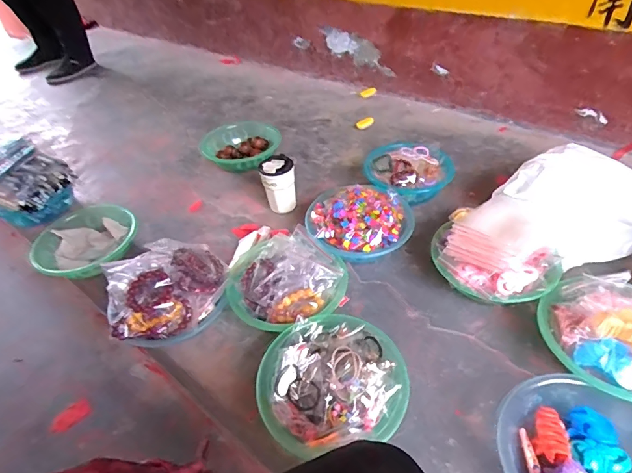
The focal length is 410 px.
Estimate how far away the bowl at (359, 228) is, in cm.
92.8
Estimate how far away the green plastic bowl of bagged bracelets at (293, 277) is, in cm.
83.6
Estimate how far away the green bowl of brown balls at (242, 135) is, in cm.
125.6
